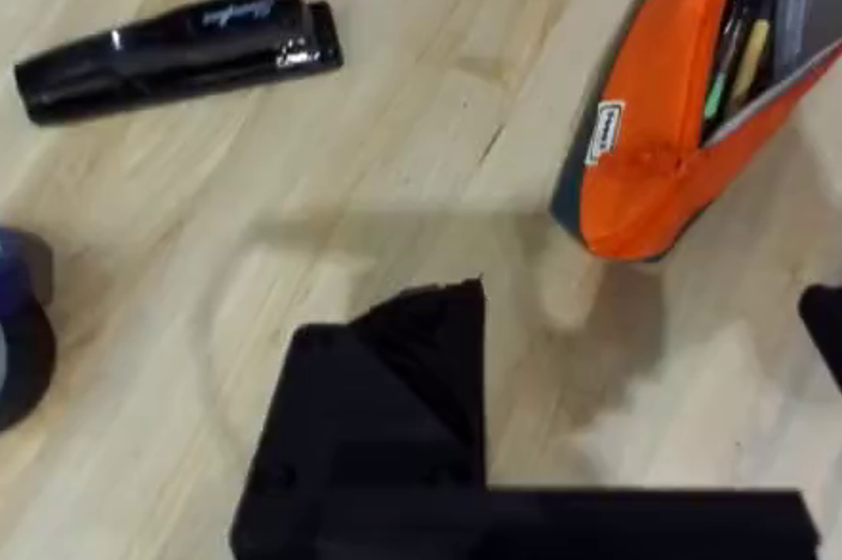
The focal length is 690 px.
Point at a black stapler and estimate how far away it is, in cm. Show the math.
Position in the image: (178, 52)
Edges: (18, 83), (332, 22)
Size in the image = sqrt((332 - 18)^2 + (83 - 22)^2) = 320 px
Real size ≈ 17.3 cm
Distance from the camera = focal length * real size / size in the image = 690 * 17.3 / 320 = 37.3 cm
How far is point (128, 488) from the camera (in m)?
0.395
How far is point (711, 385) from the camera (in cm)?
43.2
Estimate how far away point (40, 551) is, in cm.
38.7
